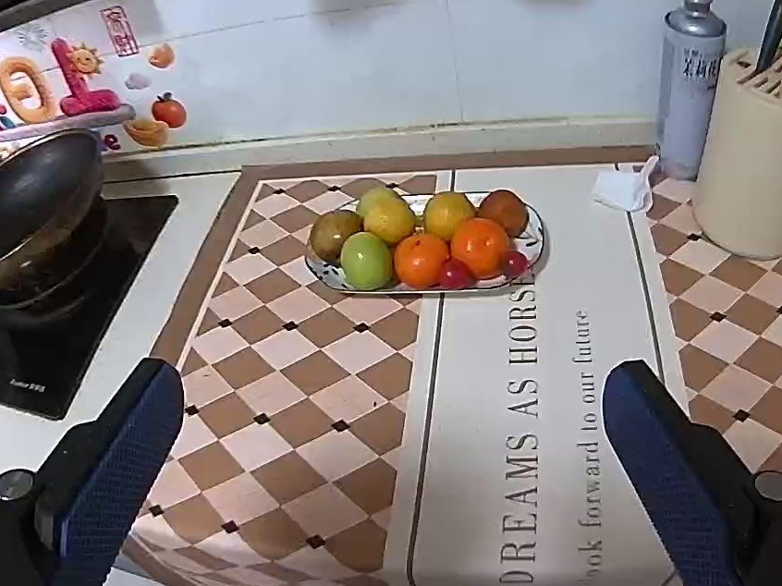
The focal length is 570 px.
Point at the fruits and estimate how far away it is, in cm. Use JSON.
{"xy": [427, 242], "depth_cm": 60.1}
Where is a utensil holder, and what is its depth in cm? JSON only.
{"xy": [760, 182], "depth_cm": 50.5}
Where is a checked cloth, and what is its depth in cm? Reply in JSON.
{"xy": [292, 395], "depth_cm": 54.9}
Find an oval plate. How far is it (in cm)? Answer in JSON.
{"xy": [535, 249], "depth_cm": 61.5}
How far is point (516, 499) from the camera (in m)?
0.428
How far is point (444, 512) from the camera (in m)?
0.431
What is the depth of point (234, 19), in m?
0.714
